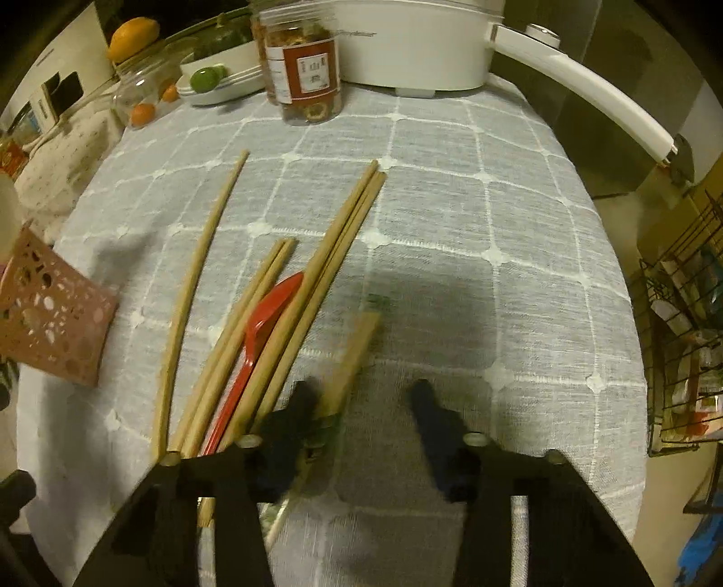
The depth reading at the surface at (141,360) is 12.6 centimeters.
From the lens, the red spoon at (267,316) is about 12.5 centimeters away.
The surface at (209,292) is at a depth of 14.1 centimeters.
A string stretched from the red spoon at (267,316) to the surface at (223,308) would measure 3.4 centimeters.
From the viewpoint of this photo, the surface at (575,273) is 14.1 centimeters away.
